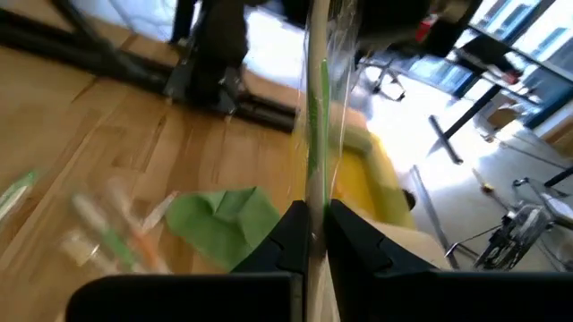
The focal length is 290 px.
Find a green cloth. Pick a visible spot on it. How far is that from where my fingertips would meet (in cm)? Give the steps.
Where the fingertips would meet: pixel (320, 210), depth ≈ 10.9 cm
Green cloth: pixel (224, 220), depth ≈ 39.2 cm
Ahead = object depth - fingertip depth = 39.2 - 10.9 = 28.3 cm
Right of the fingertips ≈ -10.2 cm
Down from the fingertips ≈ 6.2 cm
Straight-line distance = √(ahead² + right² + down²) = √(28.3² + (-10.2)² + 6.2²) = 30.7 cm
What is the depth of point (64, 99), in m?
0.42
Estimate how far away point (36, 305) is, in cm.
25.9
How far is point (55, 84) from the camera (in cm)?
43.0
